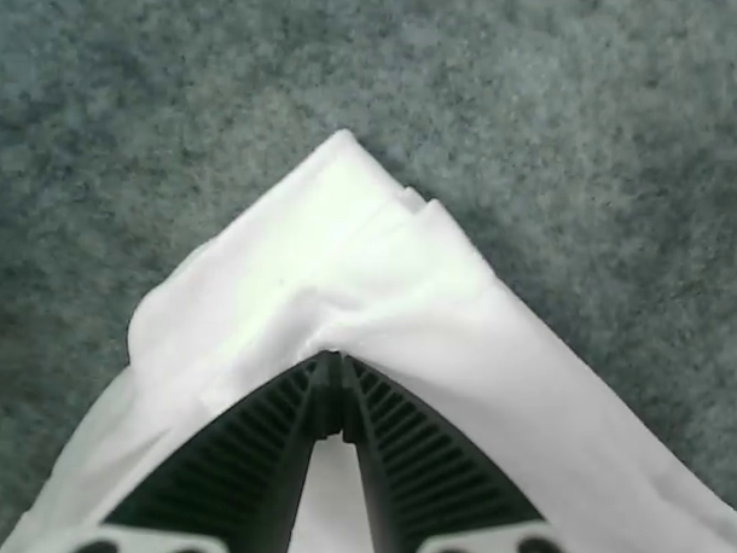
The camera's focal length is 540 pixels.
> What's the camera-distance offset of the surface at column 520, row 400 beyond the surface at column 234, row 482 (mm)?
40 mm
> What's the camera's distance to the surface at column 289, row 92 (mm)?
124 mm
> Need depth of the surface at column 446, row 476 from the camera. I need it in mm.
91 mm
